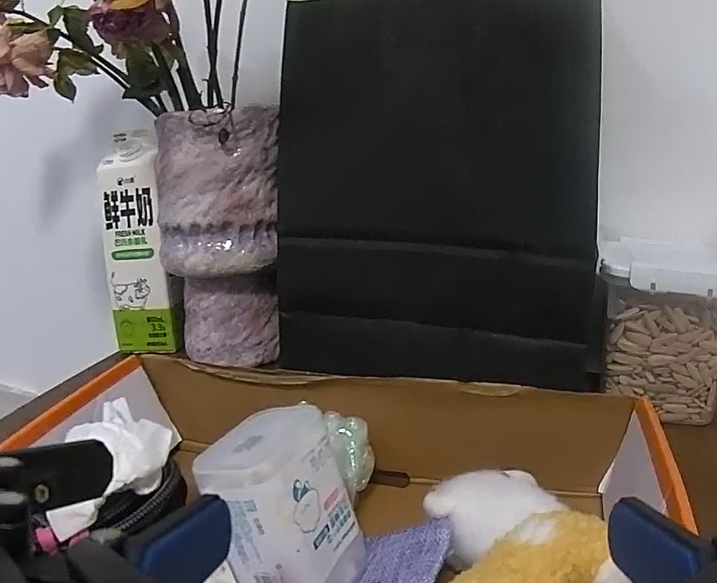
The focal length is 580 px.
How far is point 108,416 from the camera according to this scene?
28.7cm

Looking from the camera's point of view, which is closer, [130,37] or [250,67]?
[130,37]

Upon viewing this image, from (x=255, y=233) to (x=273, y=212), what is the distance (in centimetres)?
2.5

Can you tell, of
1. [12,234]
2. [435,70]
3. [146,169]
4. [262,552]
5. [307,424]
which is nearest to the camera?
[262,552]

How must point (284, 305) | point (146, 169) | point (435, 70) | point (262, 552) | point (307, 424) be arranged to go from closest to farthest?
point (262, 552) → point (307, 424) → point (435, 70) → point (284, 305) → point (146, 169)

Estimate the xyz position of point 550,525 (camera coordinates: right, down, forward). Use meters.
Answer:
(0.077, 0.094, 0.213)

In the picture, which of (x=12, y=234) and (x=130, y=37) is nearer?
(x=130, y=37)

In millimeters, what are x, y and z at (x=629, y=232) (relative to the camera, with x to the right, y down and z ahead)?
(238, -57, 475)

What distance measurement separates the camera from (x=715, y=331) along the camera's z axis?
14.37 inches

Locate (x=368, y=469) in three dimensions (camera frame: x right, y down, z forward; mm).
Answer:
(5, 99, 314)

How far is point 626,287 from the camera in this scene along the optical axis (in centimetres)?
38.5

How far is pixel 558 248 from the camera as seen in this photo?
390 mm

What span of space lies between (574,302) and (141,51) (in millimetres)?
439

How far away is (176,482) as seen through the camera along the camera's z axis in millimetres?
273

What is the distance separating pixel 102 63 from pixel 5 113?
398mm

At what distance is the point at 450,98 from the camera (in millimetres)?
402

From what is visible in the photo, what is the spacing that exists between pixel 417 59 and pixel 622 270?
213mm

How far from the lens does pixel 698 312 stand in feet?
1.202

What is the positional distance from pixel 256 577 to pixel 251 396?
6.25 inches

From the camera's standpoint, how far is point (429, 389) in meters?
0.326

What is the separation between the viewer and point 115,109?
65.8cm

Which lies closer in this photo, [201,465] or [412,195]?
[201,465]

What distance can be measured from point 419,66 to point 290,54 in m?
0.109
